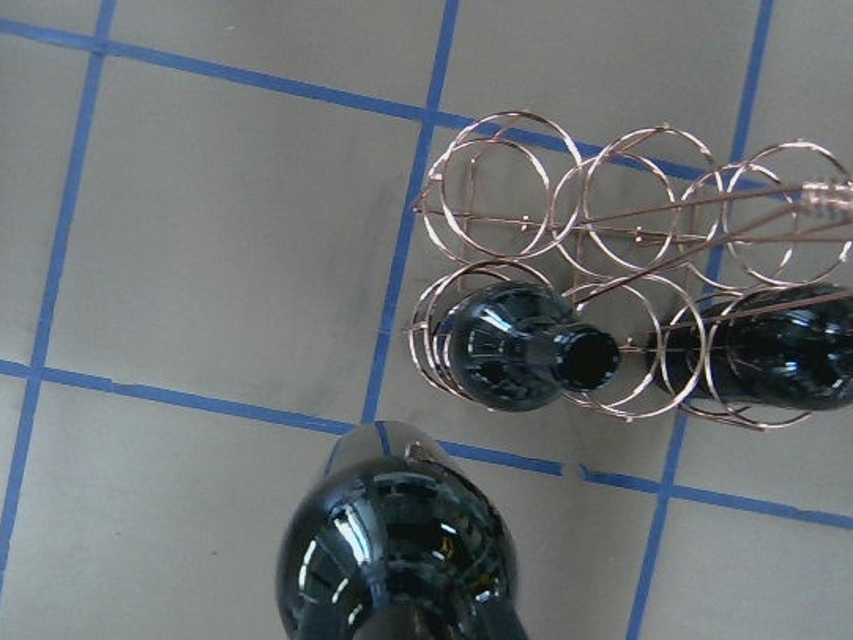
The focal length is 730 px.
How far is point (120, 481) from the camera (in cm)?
54.0
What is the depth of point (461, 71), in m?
0.54
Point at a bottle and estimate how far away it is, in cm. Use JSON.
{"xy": [522, 347], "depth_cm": 34.6}
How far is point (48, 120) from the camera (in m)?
0.52
